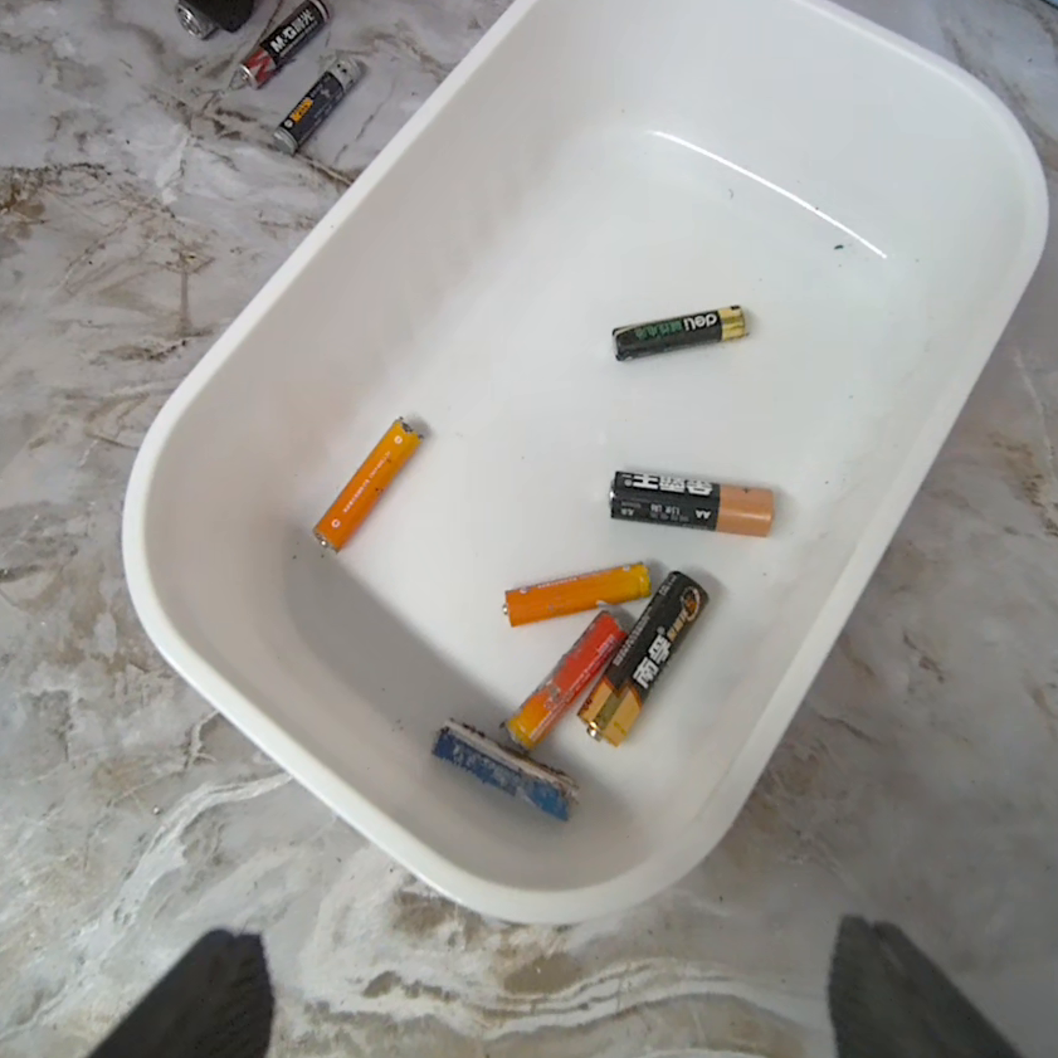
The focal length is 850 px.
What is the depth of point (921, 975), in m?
0.082
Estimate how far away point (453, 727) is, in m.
0.238
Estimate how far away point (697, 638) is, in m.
0.252
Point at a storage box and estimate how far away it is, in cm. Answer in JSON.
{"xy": [671, 128], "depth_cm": 31.0}
